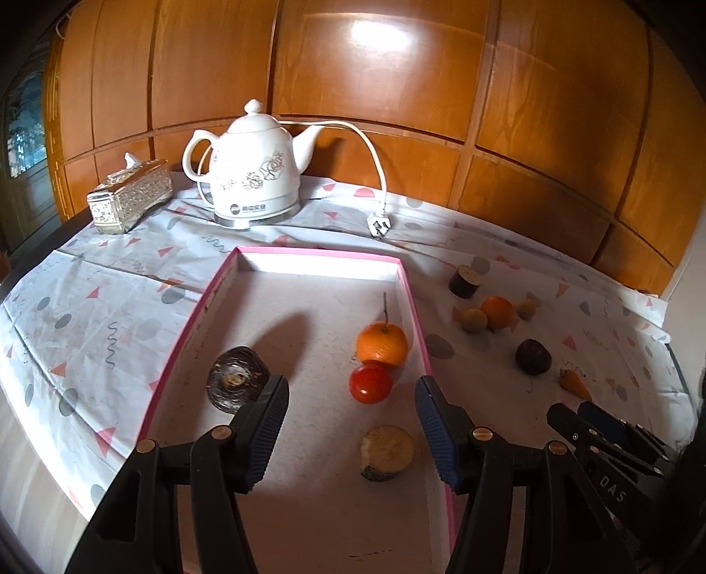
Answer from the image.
<question>What does the red tomato located at [371, 381] measure across?
Options: 15.3 cm | 3.1 cm | 5.3 cm | 9.0 cm</question>
<answer>3.1 cm</answer>
<question>Estimate depth: the dark round beet located at [533, 357].
Options: 44.8 cm | 22.8 cm</question>
<answer>22.8 cm</answer>
<question>Which is at a greater distance from the camera, the red tomato located at [371, 381] or the white electric kettle located at [258, 162]?
Options: the red tomato | the white electric kettle</question>
<answer>the white electric kettle</answer>
